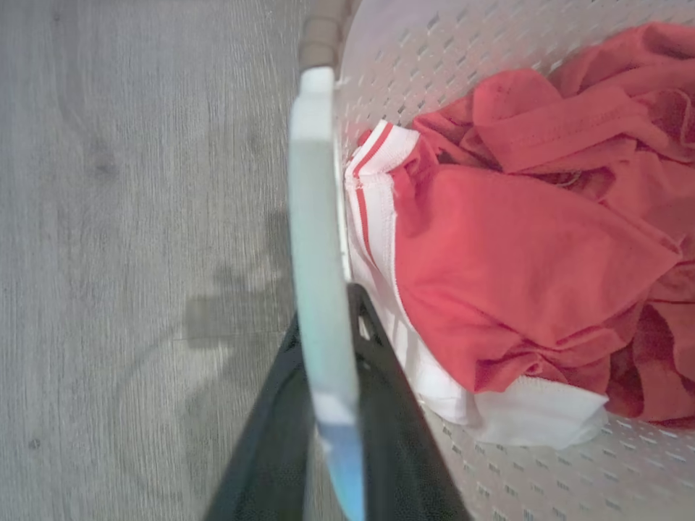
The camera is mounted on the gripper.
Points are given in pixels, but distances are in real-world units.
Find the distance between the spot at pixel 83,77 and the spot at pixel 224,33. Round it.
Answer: around 14 cm
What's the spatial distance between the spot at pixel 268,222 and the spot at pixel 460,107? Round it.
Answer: around 21 cm
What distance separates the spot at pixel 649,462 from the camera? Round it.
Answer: around 18 cm
